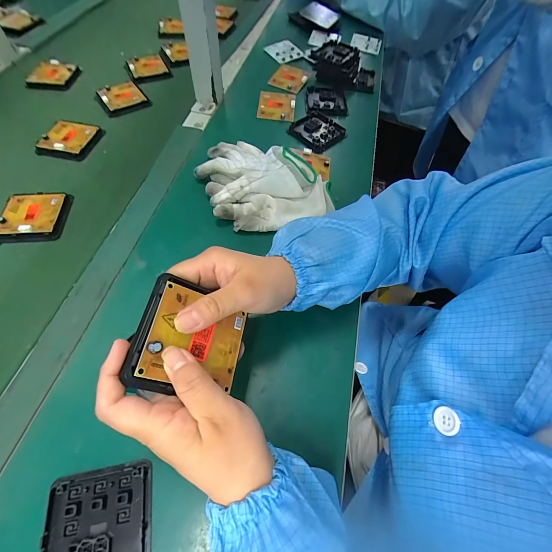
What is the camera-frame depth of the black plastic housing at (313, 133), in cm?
51.4
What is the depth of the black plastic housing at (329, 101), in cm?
56.8
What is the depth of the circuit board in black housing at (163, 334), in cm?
21.7
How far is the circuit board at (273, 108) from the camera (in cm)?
54.5
